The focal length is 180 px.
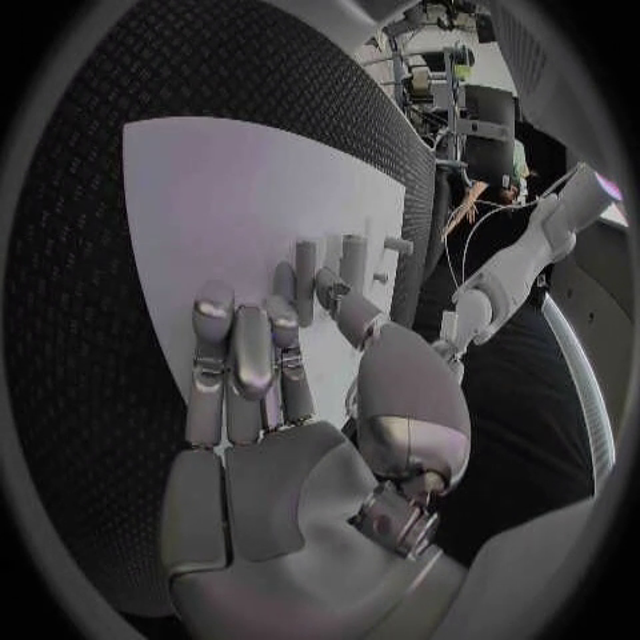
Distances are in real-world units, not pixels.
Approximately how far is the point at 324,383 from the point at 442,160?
1283 millimetres

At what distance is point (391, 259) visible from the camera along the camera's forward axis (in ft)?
1.02

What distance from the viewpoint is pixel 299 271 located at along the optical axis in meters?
0.14

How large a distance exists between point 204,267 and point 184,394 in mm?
72

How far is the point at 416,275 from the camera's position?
54.5cm

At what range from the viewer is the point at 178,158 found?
0.210ft

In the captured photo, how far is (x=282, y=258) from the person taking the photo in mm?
136

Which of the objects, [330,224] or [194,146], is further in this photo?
[330,224]

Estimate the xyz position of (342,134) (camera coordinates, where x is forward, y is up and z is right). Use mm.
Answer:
(143, 149, 27)

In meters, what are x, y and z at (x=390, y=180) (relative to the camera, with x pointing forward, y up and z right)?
(0.238, 0.174, 0.118)

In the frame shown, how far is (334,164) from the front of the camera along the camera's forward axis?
14.7cm

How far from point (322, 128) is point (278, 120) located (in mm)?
48

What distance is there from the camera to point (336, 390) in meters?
0.27

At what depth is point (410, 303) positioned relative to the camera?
1.849 feet

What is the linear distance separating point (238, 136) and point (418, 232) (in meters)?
0.50

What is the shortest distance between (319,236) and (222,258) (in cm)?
8.9

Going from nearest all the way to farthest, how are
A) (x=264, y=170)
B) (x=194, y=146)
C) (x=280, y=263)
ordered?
(x=194, y=146), (x=264, y=170), (x=280, y=263)

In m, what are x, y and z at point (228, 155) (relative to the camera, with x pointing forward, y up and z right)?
(0.084, 0.079, -0.052)

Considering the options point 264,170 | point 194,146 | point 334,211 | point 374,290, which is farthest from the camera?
point 374,290

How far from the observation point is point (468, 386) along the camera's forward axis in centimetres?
93.6

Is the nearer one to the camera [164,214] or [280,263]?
[164,214]

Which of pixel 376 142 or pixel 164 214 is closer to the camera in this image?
pixel 164 214

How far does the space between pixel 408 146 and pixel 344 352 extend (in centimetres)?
35.5
